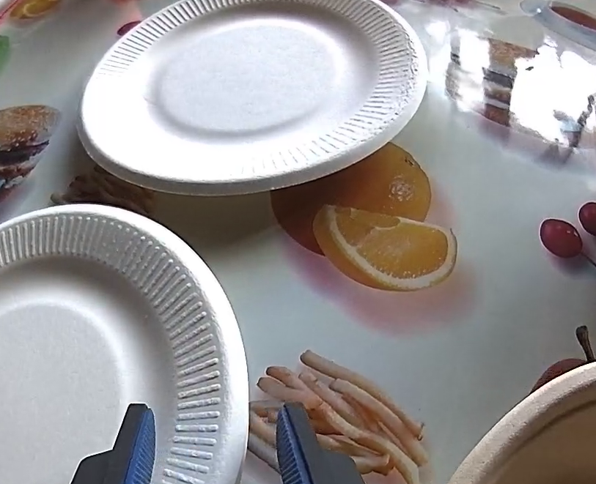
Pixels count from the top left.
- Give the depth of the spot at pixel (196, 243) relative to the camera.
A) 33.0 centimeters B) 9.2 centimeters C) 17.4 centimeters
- C
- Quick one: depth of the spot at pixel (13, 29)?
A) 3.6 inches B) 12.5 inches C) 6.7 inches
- B
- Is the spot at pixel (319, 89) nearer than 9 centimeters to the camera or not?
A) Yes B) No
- B
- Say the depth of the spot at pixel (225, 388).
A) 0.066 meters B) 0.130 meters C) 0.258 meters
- B
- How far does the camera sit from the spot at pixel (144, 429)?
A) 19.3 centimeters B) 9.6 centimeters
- B
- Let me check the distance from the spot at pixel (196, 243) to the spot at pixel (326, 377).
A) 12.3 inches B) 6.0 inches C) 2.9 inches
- C
